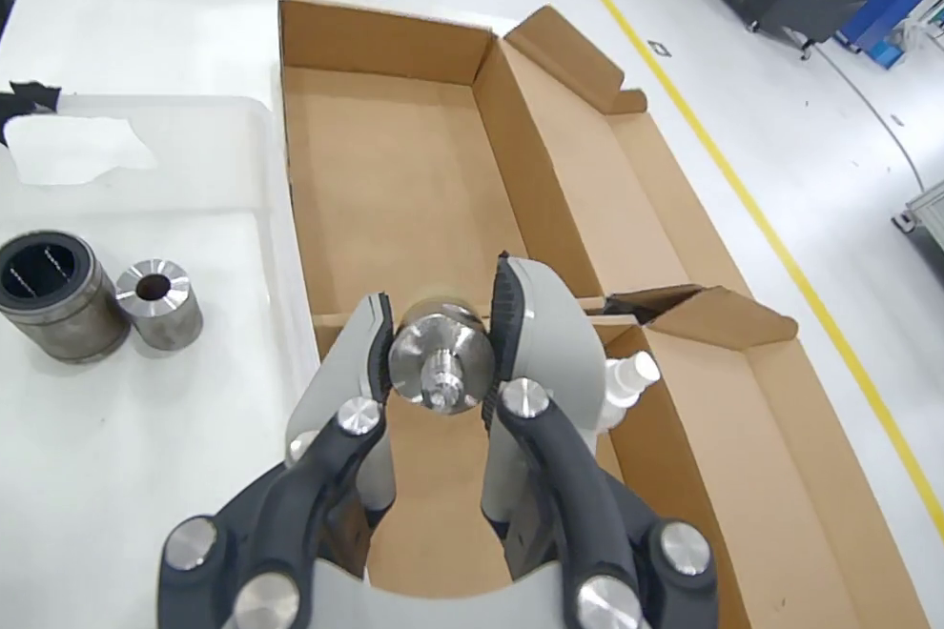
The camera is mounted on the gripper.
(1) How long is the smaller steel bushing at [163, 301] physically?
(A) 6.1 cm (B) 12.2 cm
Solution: A
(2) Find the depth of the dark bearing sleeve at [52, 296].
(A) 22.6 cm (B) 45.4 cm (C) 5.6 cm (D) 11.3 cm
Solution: A
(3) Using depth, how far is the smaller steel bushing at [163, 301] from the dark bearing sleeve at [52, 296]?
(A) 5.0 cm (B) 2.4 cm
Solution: A
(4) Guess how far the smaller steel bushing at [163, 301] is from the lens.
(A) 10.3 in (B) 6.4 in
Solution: A
